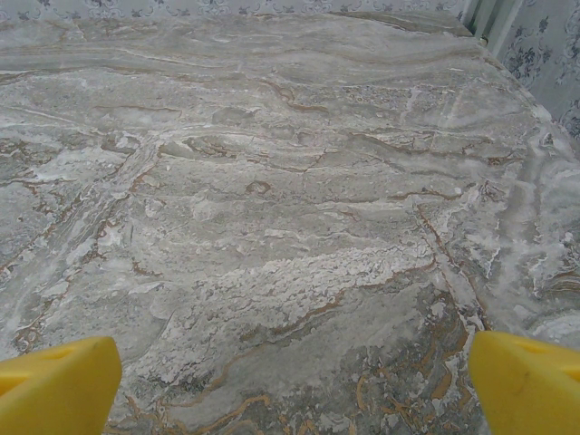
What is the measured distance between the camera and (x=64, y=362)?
0.247ft

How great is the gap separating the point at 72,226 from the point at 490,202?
9.67 inches

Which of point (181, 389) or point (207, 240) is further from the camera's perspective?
point (207, 240)

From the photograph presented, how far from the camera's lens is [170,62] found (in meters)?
0.315

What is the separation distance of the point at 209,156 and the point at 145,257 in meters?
0.084

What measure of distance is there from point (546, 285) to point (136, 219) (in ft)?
0.727

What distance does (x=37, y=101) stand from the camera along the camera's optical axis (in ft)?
0.895

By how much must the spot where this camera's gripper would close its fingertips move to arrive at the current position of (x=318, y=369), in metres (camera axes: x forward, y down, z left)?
(0.057, 0.029, -0.010)

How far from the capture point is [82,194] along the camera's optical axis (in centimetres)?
21.3

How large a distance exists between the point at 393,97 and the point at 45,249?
0.263 metres

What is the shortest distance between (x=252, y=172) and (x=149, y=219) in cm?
6.8

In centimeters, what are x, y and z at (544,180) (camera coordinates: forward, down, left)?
(22.7, -2.4, -16.3)

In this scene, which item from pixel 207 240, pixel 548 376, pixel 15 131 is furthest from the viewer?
pixel 15 131

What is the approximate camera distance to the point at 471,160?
0.238 meters

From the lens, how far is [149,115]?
265 mm

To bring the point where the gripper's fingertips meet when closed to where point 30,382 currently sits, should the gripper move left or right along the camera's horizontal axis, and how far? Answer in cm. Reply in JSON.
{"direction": "left", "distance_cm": 5.2}

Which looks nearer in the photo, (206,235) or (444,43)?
(206,235)

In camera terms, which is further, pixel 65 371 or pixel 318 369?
pixel 318 369

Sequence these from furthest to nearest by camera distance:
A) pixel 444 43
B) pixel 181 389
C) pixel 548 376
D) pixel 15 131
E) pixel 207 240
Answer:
1. pixel 444 43
2. pixel 15 131
3. pixel 207 240
4. pixel 181 389
5. pixel 548 376

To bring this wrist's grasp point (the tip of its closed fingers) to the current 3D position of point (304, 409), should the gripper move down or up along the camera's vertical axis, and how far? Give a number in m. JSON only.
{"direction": "down", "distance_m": 0.041}

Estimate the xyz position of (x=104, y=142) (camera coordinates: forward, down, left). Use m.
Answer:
(0.244, -0.052, 0.130)

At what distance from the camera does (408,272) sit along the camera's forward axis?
0.597 feet

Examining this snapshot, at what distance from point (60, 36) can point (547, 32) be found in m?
0.481

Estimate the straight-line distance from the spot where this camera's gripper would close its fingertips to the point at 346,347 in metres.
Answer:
0.071

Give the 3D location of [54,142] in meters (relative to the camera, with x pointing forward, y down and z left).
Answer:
(0.242, -0.051, 0.164)

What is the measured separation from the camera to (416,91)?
0.963ft

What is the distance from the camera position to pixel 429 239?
0.195 metres
